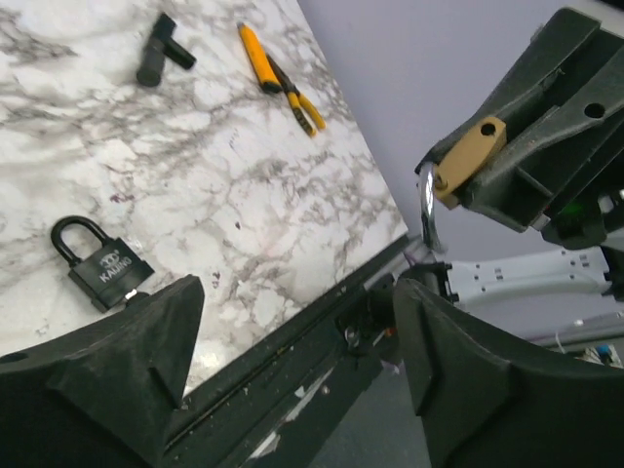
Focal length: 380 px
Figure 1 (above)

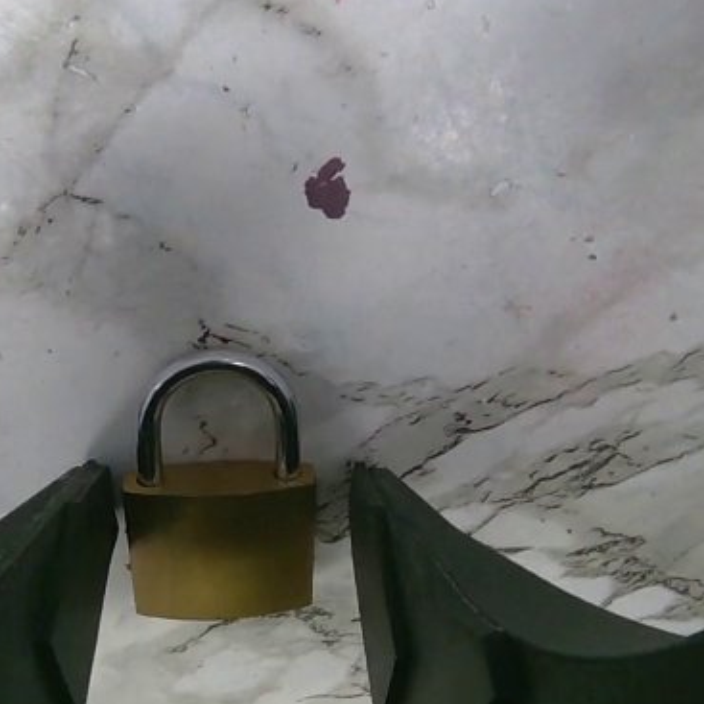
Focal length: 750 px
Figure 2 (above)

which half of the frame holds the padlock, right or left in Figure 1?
Left.
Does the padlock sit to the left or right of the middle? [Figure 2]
Left.
